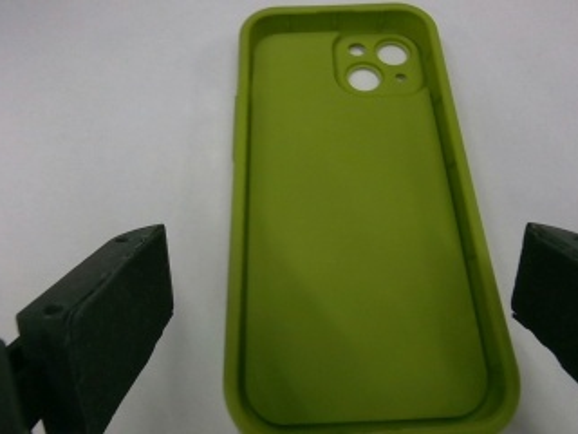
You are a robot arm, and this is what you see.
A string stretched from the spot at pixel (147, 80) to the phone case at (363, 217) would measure 103 millimetres.
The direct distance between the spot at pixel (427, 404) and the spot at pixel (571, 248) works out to 58 millimetres.
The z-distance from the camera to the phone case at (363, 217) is 130 millimetres.
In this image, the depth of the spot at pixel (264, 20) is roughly 159 millimetres.
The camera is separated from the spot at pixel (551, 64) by 155 millimetres.
